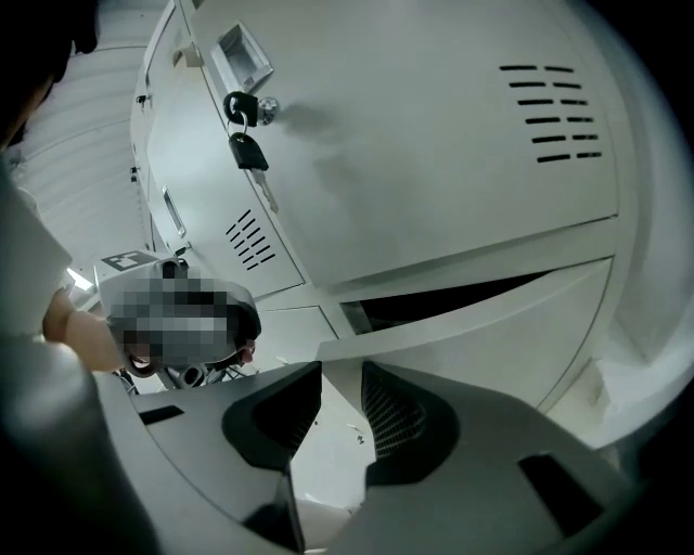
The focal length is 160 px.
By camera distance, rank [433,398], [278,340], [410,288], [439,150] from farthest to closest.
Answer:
[278,340]
[410,288]
[439,150]
[433,398]

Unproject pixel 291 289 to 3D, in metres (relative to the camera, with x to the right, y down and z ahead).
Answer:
(-0.066, 0.012, 0.196)

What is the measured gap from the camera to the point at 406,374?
7.6cm

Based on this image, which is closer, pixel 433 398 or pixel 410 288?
pixel 433 398

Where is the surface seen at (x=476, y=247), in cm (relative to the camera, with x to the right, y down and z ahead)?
(8.8, -2.2, 9.1)

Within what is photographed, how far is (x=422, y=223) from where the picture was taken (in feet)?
0.319

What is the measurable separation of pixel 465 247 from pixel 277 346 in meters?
0.350

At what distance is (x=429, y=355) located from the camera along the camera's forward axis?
0.089 metres

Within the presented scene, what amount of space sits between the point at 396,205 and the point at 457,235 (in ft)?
0.146

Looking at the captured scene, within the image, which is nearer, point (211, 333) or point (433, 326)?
point (211, 333)

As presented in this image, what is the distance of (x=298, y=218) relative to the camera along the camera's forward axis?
0.125 metres

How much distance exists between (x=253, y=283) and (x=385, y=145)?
224 mm

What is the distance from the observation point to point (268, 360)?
405 mm

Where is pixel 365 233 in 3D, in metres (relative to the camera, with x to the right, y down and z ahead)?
(0.015, -0.034, 0.114)

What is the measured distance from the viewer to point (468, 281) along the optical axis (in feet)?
0.360

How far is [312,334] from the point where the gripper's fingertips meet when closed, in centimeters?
13.4

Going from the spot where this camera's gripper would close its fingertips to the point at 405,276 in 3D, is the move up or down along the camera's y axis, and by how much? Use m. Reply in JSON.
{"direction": "up", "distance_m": 0.056}

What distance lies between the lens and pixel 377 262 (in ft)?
0.404

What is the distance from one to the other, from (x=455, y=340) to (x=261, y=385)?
105mm

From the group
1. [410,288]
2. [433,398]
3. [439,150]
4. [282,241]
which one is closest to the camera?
[433,398]

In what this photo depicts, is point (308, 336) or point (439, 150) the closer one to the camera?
point (439, 150)

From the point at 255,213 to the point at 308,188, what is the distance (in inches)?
3.13

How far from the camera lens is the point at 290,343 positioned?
278 mm

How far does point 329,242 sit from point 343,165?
0.187 feet

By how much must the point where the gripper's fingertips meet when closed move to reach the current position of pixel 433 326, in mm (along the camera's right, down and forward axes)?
(63, -24, -13)

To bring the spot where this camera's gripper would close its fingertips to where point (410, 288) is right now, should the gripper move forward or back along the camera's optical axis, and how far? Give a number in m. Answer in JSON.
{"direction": "forward", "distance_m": 0.029}

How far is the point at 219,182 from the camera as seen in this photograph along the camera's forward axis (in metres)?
0.147
